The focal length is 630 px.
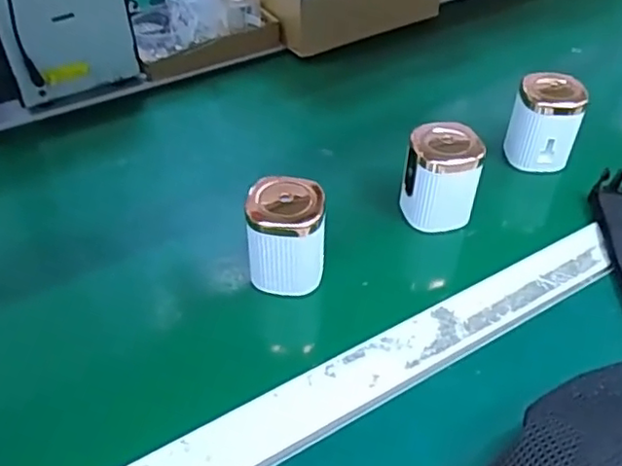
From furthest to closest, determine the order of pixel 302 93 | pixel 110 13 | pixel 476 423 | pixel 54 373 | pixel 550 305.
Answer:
pixel 54 373, pixel 302 93, pixel 110 13, pixel 550 305, pixel 476 423

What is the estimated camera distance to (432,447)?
0.376 metres

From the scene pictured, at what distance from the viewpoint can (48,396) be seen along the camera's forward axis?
32.69 inches

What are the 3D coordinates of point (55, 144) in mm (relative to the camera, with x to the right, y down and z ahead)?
(-267, -92, 662)

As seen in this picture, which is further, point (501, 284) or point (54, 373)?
point (54, 373)

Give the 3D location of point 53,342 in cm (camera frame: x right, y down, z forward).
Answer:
(-33.6, 14.4, 81.7)

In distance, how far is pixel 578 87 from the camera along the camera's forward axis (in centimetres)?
54.6

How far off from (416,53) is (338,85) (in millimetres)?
104

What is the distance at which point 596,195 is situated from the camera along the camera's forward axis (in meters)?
0.539

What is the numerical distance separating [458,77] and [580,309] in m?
0.324

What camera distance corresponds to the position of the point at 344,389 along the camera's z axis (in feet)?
1.356

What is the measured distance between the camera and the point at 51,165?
65.9 centimetres

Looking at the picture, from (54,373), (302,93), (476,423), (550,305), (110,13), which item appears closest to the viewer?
(476,423)

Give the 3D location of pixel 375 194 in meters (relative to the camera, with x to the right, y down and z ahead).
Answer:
(0.060, -0.036, 0.596)

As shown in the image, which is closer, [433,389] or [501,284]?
[433,389]

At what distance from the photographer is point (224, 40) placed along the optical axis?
0.722 m

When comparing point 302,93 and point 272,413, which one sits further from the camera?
point 302,93

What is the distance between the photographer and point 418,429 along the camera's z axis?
381 mm

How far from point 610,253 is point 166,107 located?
463 millimetres

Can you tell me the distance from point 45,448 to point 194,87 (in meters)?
0.534

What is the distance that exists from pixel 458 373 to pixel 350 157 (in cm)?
26.3

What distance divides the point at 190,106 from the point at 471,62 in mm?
315

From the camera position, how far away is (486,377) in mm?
421
